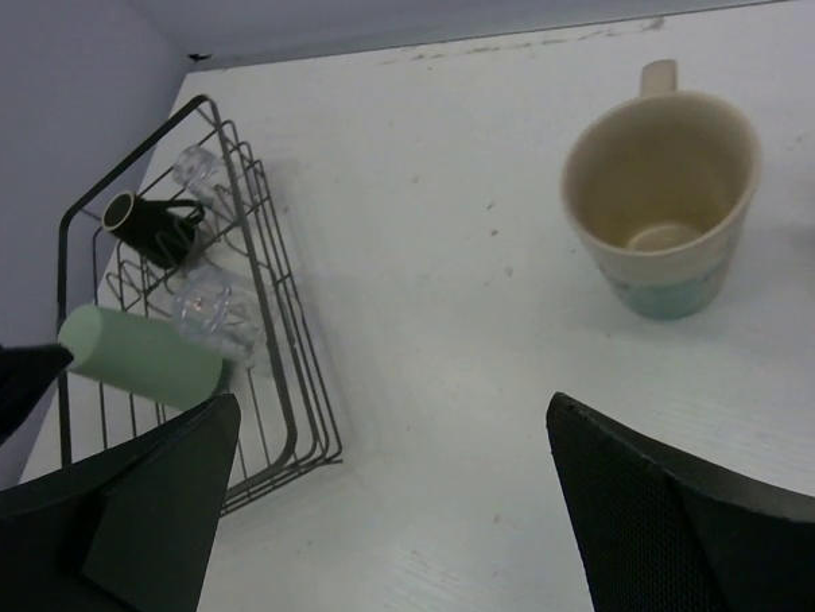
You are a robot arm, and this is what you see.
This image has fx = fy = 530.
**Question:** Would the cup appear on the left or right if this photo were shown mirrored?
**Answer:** Left

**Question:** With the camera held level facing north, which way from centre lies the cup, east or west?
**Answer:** East

